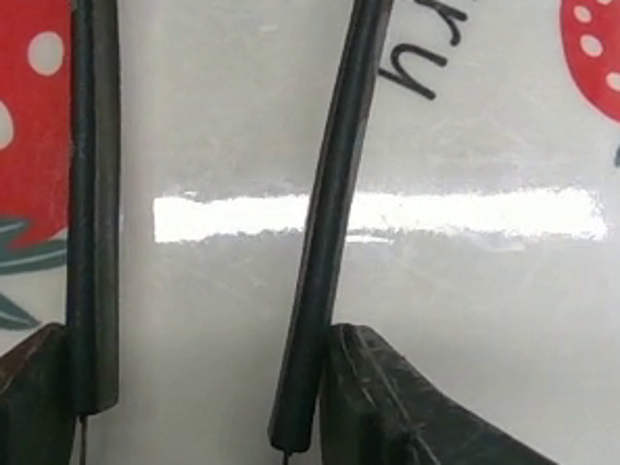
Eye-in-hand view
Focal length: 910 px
How far apart are the spot at (209, 57) and the spot at (195, 169) in real space, point to point (metres)? No need to be exact. Format: JSON
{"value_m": 0.02}
How far apart are the spot at (197, 372) and the spot at (26, 88) in real space, point to point (metres)? No need to be exact. Format: JSON
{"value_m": 0.06}
Please report the distance between the lens and the spot at (525, 336). Report lengths in metres. No need to be exact. Format: JSON
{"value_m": 0.17}
Can you tell how far the spot at (197, 372) is from the camera (metres)? No need to be exact. Format: JSON
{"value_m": 0.16}
What distance is the spot at (529, 113) from the camera at (metres)? No need to be exact. Format: JSON
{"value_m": 0.17}
How much is the distance from the spot at (529, 113) to the spot at (525, 336) (metres)? No need to be exact. Format: JSON
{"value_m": 0.04}
How far off is the spot at (26, 88) from whoever took this picture (metres)? No need to be exact. Format: JSON
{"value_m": 0.17}
